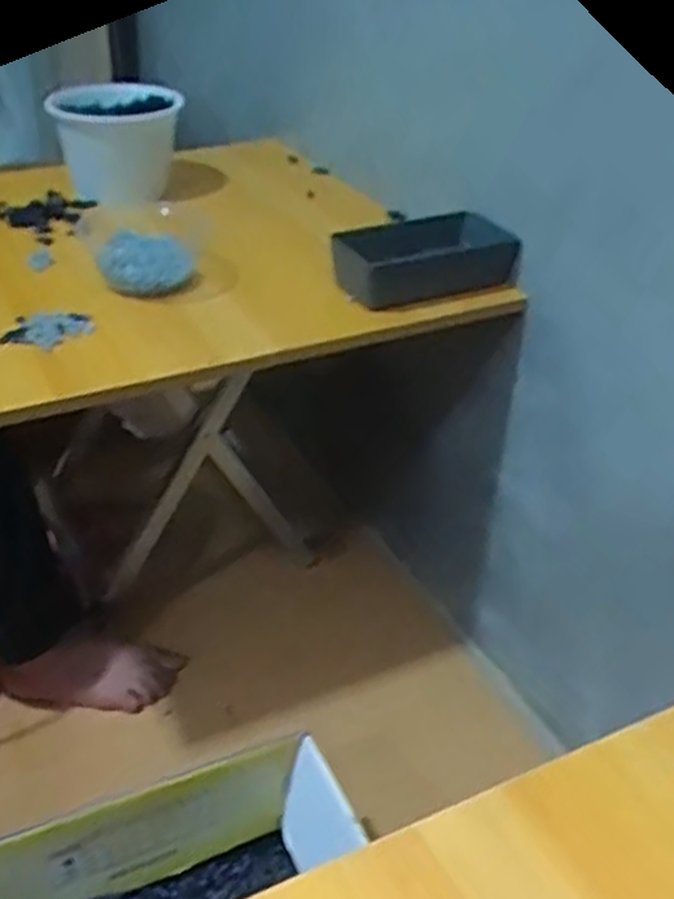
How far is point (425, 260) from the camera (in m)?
0.877
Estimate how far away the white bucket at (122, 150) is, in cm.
106.3
